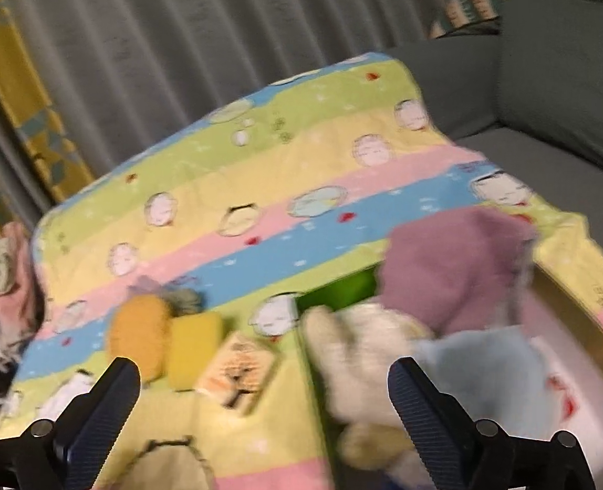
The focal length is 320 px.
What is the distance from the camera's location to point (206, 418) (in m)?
0.287

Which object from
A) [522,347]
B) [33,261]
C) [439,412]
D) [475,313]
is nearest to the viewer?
[439,412]

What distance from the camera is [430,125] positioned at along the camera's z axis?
64.5cm

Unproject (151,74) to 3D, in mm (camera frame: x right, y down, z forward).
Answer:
(-471, -574, 876)

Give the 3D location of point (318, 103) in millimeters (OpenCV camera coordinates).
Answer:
(40, -297, 633)

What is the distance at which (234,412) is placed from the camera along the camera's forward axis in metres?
0.266

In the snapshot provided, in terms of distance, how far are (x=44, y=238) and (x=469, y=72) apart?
3.793 feet

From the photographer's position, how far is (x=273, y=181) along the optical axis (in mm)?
654

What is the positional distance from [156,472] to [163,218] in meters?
0.518

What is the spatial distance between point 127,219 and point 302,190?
0.388 m

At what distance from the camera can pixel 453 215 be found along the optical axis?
9.95 inches

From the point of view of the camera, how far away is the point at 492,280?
24.2cm

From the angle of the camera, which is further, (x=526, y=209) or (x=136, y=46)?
(x=136, y=46)

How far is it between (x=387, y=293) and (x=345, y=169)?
0.440 meters

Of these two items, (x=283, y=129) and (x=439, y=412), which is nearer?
(x=439, y=412)

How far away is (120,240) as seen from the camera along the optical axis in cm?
64.4

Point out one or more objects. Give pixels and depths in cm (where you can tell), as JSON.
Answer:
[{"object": "small tissue pack", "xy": [239, 374], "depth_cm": 28.7}, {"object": "green box", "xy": [323, 392]}]

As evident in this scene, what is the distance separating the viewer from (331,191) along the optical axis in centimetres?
58.9
